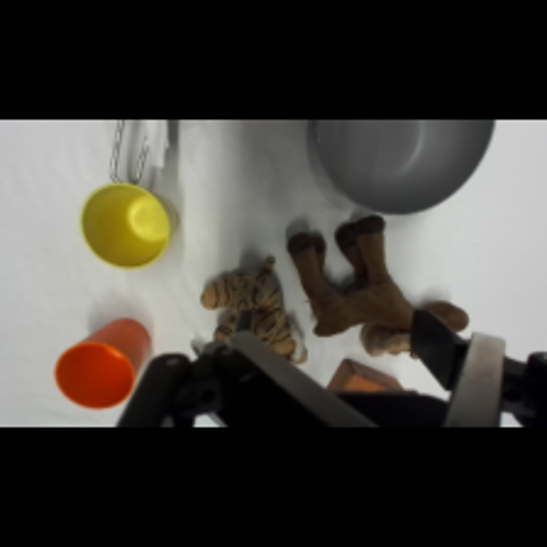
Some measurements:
Query: What is the distance between the grey bowl located at [401, 162] and the spot at pixel [267, 233], measured point to point?
Result: About 180 millimeters.
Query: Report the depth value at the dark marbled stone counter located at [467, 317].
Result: No dark marbled stone counter in view, so I can't say.
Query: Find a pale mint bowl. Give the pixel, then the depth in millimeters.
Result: I can't find the pale mint bowl in this picture.
